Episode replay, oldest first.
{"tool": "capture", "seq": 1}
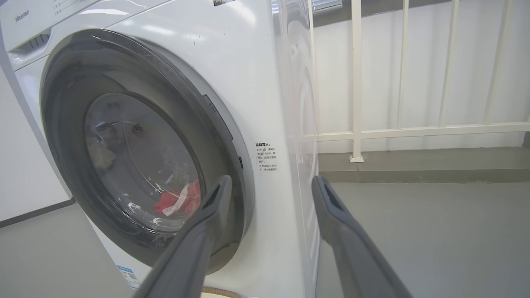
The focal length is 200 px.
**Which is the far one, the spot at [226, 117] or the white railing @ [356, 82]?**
The white railing @ [356, 82]

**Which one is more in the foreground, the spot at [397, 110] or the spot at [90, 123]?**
The spot at [90, 123]

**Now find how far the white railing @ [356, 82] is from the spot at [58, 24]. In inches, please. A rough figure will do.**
38 inches

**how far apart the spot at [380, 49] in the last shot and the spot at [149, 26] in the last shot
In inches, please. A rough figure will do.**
37 inches

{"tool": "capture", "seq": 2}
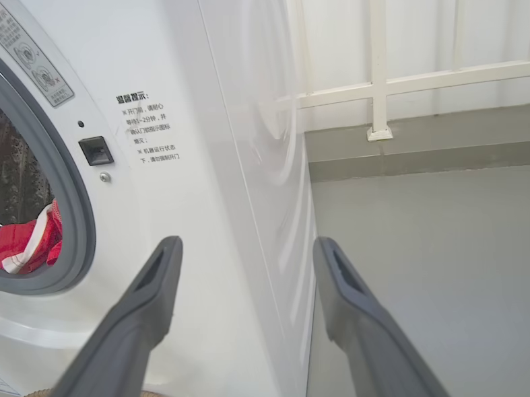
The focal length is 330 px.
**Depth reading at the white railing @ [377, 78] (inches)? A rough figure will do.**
34 inches

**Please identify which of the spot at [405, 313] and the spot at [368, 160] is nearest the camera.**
The spot at [405, 313]

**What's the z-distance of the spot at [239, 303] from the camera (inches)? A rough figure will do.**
10 inches

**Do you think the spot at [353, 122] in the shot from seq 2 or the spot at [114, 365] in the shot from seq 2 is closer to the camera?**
The spot at [114, 365] in the shot from seq 2

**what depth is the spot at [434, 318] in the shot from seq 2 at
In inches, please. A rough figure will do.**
23 inches

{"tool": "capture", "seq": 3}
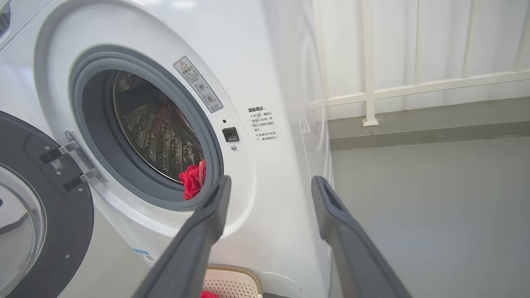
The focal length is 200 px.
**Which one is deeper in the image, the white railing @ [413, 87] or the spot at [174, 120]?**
The white railing @ [413, 87]

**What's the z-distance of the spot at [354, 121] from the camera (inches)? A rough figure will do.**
40 inches

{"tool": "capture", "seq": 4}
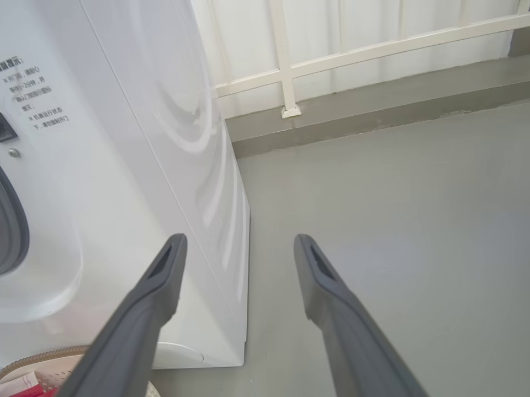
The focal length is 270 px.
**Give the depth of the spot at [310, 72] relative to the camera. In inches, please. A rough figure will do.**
34 inches

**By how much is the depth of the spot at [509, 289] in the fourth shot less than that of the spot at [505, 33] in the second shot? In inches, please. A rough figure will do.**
14 inches

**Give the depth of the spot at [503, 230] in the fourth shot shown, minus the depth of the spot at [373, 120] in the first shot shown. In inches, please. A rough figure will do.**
-17 inches

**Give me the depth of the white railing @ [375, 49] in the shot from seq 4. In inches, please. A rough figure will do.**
34 inches

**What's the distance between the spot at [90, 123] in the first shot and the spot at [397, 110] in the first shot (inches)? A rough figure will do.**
44 inches

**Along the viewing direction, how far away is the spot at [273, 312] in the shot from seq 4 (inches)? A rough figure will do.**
20 inches

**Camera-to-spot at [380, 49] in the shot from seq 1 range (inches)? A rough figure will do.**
35 inches

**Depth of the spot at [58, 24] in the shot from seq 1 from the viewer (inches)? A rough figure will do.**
13 inches

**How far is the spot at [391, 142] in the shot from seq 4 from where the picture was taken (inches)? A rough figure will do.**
35 inches

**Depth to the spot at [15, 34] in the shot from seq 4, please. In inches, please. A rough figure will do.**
5 inches

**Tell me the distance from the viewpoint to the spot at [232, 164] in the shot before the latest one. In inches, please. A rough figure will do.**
13 inches

